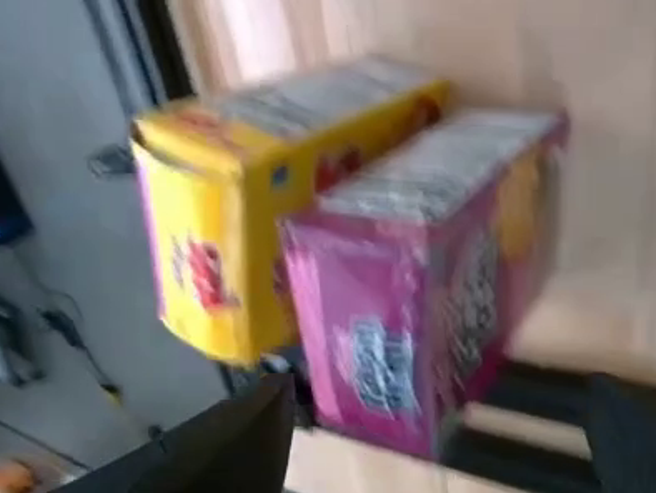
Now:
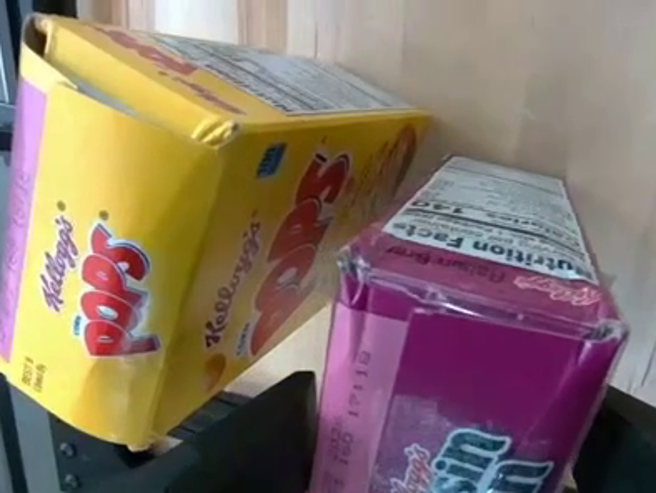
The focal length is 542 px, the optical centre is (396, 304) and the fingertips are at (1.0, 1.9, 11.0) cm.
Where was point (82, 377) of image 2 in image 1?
[205, 324]
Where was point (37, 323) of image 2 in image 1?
[176, 298]
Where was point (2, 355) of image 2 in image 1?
[166, 319]
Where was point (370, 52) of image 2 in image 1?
[390, 37]
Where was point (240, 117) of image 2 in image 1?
[246, 159]
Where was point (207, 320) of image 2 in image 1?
[271, 278]
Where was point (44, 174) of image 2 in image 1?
[156, 213]
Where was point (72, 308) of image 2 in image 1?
[189, 286]
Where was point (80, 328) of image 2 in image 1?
[196, 297]
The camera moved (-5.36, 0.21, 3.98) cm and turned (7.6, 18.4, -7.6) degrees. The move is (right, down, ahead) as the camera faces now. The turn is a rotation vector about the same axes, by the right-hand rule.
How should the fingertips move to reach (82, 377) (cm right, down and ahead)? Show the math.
Match in image 1: (205, 324)
Lens distortion: small
Corrected for the turn = (205, 324) rotated by (-7.6, -18.4, 7.6) degrees = (-35, 364)
Parallax in x = -35 − 82 = -117 px
Pixels from centre = -35 − 396 = -431 px
Depth = (focal length × move right − pixels from centre × move ahead) / parallax = (542 × (-5.36) − (-431) × 3.98) / (-117) = (-2905.12 − (-1715.38)) / (-117) = -1189.74 / (-117) = 10.2 cm
Right of the camera = (x − centre x) × depth / focal length = (82 − 396) × 10.2 / 542 = -5.9 cm
Down from the camera = (y − centre y) × depth / focal length = (377 − 304) × 10.2 / 542 = 1.4 cm
Offset = (right, down, depth) − fingertips = (-5.9, 1.4, 10.2) − (1.0, 1.9, 11.0) = (-6.9, -0.5, -0.8) cm
Between the fingers? no
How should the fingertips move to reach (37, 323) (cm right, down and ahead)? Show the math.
Match in image 1: (176, 298)
Lens distortion: small
Corrected for the turn = (176, 298) rotated by (-7.6, -18.4, 7.6) degrees = (-70, 328)
Parallax in x = -70 − 37 = -107 px
Pixels from centre = -70 − 396 = -466 px
Depth = (focal length × move right − pixels from centre × move ahead) / parallax = (542 × (-5.36) − (-466) × 3.98) / (-107) = (-2905.12 − (-1854.68)) / (-107) = -1050.44 / (-107) = 9.8 cm
Right of the camera = (x − centre x) × depth / focal length = (37 − 396) × 9.8 / 542 = -6.5 cm
Down from the camera = (y − centre y) × depth / focal length = (323 − 304) × 9.8 / 542 = 0.3 cm
Offset = (right, down, depth) − fingertips = (-6.5, 0.3, 9.8) − (1.0, 1.9, 11.0) = (-7.5, -1.6, -1.2) cm
Between the fingers? no
